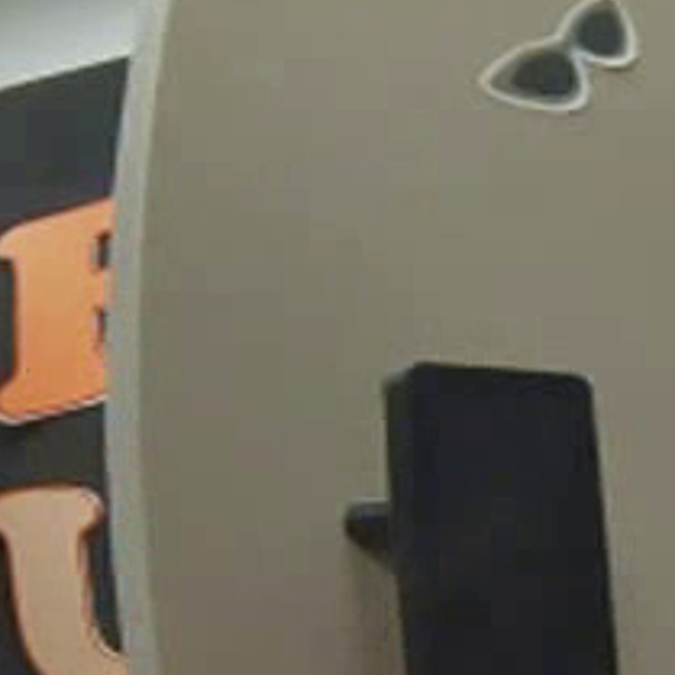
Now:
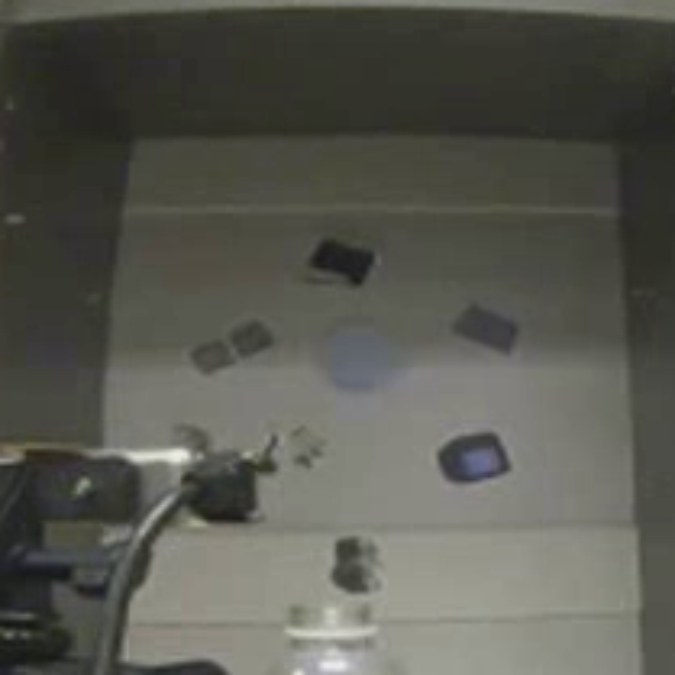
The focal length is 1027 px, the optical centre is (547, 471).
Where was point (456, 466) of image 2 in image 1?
out of view
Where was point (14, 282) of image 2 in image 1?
hidden
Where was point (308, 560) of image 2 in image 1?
hidden
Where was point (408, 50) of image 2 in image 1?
hidden
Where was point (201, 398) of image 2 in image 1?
hidden
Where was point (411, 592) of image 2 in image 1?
out of view
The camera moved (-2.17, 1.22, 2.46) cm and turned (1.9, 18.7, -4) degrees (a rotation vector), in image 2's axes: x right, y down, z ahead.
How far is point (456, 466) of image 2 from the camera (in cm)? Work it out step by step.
In image 1: out of view, so can't triangulate
Depth ≈ 70.7 cm
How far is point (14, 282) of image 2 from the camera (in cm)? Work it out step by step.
In image 1: hidden, so can't triangulate
Depth ≈ 47.6 cm
